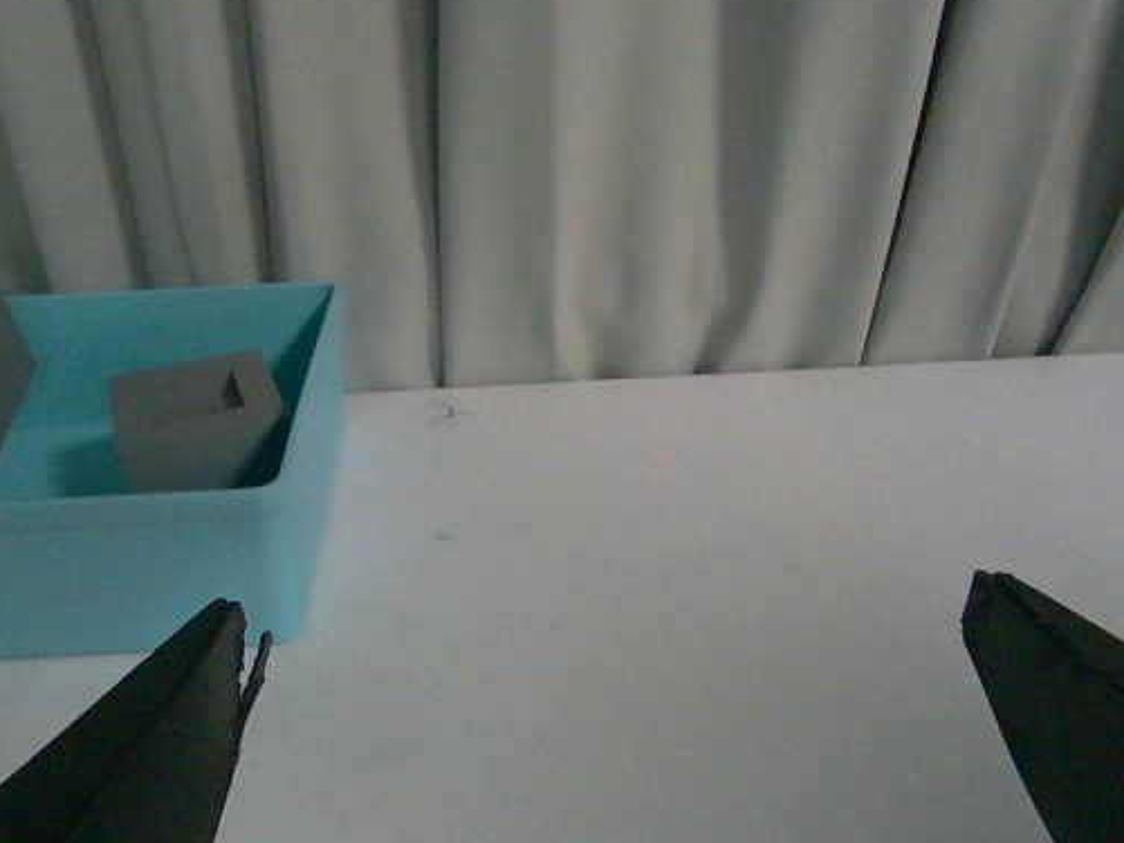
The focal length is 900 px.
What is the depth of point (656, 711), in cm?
41.4
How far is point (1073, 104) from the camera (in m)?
0.58
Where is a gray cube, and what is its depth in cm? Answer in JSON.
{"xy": [194, 420], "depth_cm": 47.8}
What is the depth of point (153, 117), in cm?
54.3
